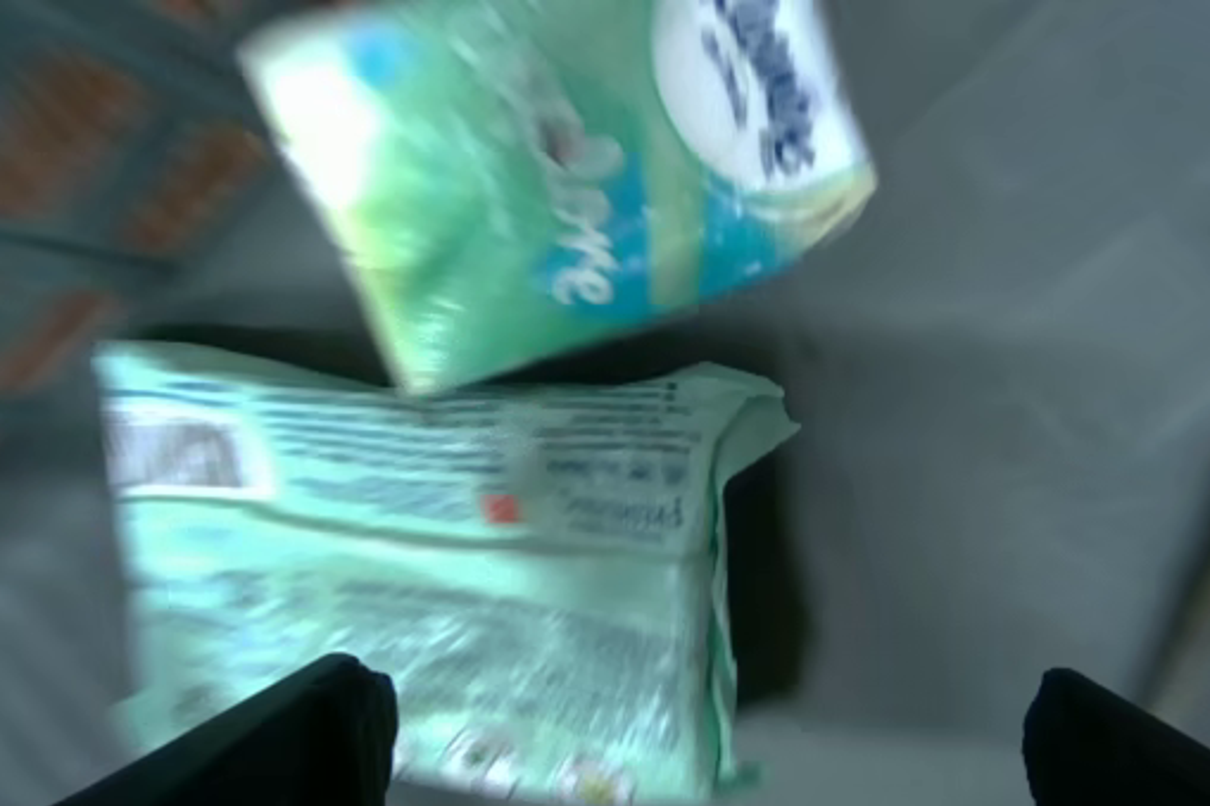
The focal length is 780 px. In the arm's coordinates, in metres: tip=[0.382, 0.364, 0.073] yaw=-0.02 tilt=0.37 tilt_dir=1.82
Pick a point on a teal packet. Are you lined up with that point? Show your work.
Teal packet: at (574, 162)
Going straight down, the gripper lands at: (724, 585)
Gap right in the picture ≈ -0.019 m
Gap up in the picture ≈ 0.069 m
Picture right, in the arm's axes = (cos(yaw), sin(yaw)) = (cos(-0.02), sin(-0.02)) = (1.000, -0.020)
Picture up, in the arm's axes = (-sin(yaw), cos(yaw)) = (0.020, 1.000)
Move = gap right * picture right + gap up * picture up = -0.019 * (1.000, -0.020) + 0.069 * (0.020, 1.000) = (-0.018, 0.069) m
Target = tip + move = (0.382, 0.364) + (-0.018, 0.069) = (0.364, 0.433) m
Distance to move = sqrt((-0.018)^2 + 0.069^2) = 0.071 m
Lined up (within 0.02 m)? 0.071 >= 0.02, so no
